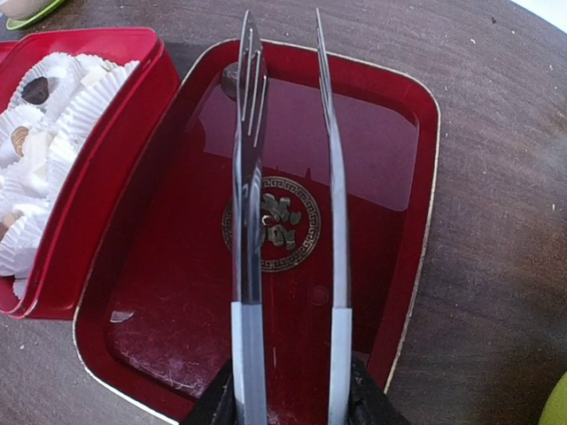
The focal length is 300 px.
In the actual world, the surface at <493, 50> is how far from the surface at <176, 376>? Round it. My estimate is 38 cm.
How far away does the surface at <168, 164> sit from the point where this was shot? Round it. Approximately 18 cm.
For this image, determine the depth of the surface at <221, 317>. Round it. Close to 15 cm.
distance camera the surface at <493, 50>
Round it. The camera is 22 cm from the surface at <493, 50>.
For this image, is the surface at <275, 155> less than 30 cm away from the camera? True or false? True
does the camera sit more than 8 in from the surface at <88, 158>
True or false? False
